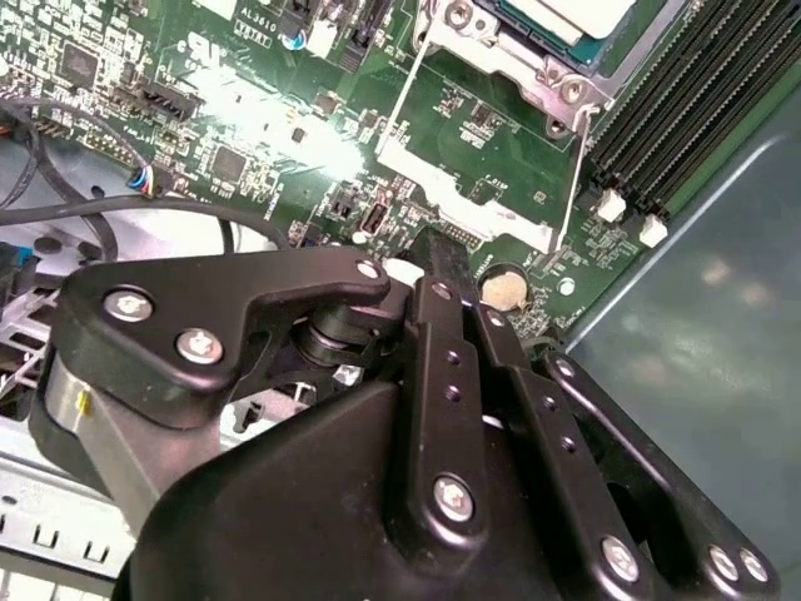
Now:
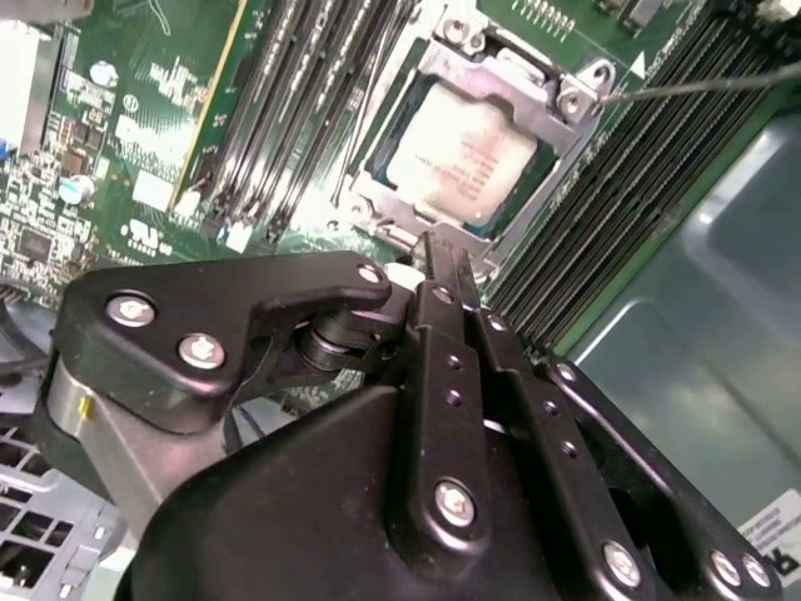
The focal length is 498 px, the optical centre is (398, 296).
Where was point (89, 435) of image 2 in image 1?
on the gripper
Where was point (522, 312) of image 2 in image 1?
[635, 156]
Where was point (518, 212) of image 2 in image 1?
[647, 26]
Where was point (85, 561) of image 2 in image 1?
hidden
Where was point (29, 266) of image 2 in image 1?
[72, 94]
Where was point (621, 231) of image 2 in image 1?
[767, 48]
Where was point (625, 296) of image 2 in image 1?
[760, 135]
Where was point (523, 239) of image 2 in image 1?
[646, 63]
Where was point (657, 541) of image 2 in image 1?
on the gripper
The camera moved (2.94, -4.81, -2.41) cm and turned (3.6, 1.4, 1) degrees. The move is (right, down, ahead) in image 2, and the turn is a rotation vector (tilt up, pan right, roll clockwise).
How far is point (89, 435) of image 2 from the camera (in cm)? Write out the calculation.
Match in image 1: it moves with the camera, so can't triangulate
Depth by eye ~ 7.4 cm
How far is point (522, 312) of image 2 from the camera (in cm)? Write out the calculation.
Match in image 1: (635, 156)
Lens distortion: small
With the camera's turn undone = (635, 156) rotated by (-3.6, -1.4, -1) degrees = (615, 187)
Shift in y = 187 - 312 = -125 px
Pixels from centre = 187 - 296 = -109 px
Depth = (focal length * move down - pixels from centre * move ahead) / shift = (498 * (-4.81) - (-109) * (-2.41)) / (-125) = (-2395.38 - 262.69) / (-125) = -2658.07 / (-125) = 21.3 cm
